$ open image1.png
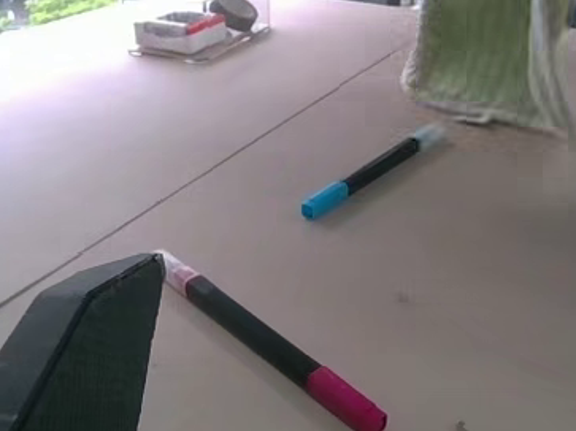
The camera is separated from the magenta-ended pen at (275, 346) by 9.4 inches.
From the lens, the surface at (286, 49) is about 24.1 inches away.
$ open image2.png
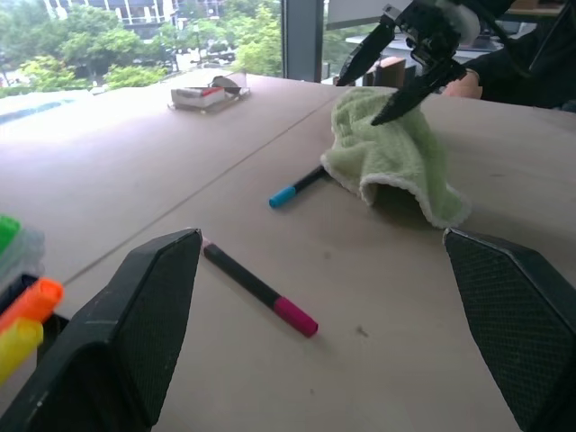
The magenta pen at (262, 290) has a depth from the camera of 9.3 inches.
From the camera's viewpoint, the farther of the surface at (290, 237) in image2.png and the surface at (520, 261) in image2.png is the surface at (290, 237) in image2.png.
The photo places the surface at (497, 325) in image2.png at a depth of 3.0 inches.
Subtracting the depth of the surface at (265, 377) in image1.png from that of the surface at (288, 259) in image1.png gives 2.7 inches.
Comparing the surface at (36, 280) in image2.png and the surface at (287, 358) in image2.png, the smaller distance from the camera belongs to the surface at (36, 280) in image2.png.
